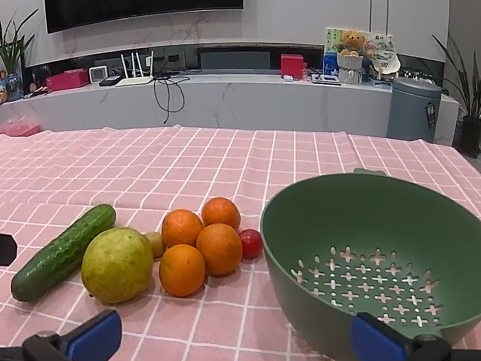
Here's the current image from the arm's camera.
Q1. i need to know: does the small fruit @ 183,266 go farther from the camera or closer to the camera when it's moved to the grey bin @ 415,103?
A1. farther

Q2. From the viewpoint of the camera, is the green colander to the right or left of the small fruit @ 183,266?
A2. right

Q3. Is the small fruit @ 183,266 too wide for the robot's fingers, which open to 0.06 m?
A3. Nope

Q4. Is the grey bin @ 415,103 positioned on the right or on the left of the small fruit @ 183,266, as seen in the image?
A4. right

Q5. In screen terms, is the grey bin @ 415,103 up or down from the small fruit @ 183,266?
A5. up

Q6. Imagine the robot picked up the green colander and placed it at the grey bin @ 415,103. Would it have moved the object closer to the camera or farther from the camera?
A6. farther

